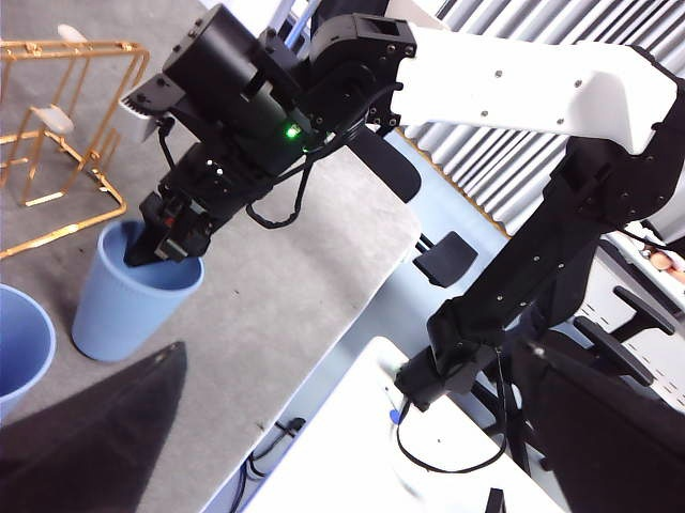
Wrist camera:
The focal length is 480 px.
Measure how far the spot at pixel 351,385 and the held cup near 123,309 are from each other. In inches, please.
11.7 inches

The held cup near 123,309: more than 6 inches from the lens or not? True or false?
True

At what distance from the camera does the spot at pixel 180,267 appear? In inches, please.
16.4 inches

